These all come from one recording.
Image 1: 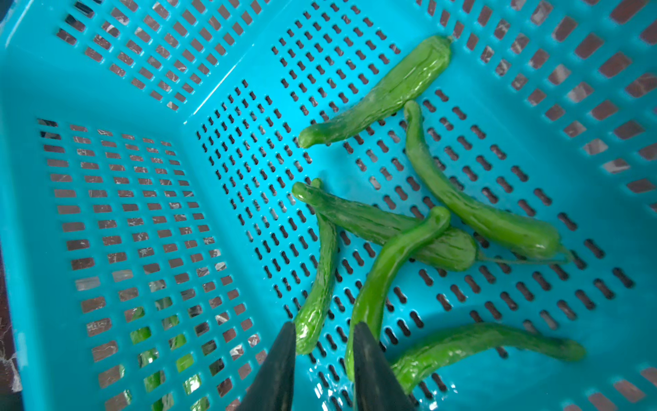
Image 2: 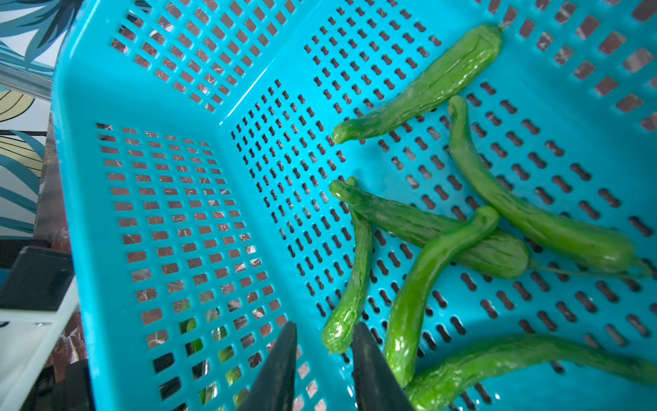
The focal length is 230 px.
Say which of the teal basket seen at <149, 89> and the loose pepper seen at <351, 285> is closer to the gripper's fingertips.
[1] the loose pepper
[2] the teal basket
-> 1
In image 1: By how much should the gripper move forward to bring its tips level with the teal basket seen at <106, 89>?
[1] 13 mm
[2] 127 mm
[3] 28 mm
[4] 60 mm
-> 2
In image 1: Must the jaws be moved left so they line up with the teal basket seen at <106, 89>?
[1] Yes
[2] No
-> 1
